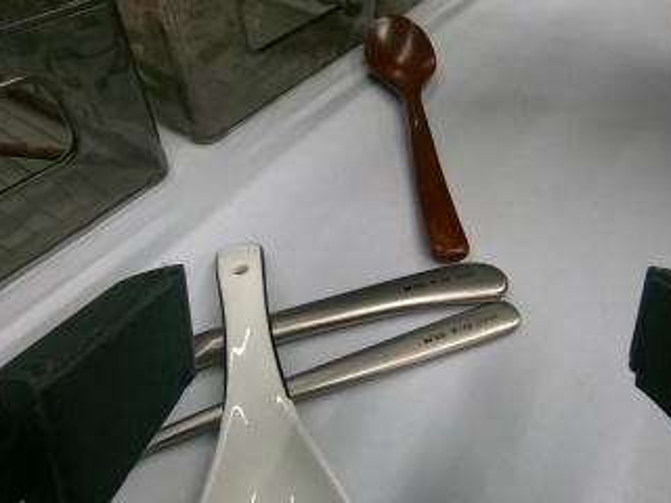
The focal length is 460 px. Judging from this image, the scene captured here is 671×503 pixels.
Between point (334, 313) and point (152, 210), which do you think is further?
point (152, 210)

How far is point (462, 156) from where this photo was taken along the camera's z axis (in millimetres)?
222

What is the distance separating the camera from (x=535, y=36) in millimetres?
309

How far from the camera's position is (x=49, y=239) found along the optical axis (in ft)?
0.581

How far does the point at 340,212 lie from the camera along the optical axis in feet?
0.646

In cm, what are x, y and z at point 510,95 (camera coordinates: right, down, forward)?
(10.3, -9.2, 26.0)

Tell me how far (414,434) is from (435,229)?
7.9 cm

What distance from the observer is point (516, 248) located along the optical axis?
0.603 feet

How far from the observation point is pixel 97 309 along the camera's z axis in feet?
0.226

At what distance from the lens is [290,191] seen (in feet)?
0.673

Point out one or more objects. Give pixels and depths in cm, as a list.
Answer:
- white ceramic spoon (252, 401): 13.0 cm
- brown wooden spoon (426, 158): 20.7 cm

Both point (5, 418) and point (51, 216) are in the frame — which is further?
point (51, 216)

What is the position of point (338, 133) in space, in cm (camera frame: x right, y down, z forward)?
(0.2, -6.1, 23.3)

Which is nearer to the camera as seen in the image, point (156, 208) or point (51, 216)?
point (51, 216)

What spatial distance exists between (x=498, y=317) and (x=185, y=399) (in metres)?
0.107

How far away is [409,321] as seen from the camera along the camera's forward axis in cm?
16.0

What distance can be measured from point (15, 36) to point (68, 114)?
0.089 ft

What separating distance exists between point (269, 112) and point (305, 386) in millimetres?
156
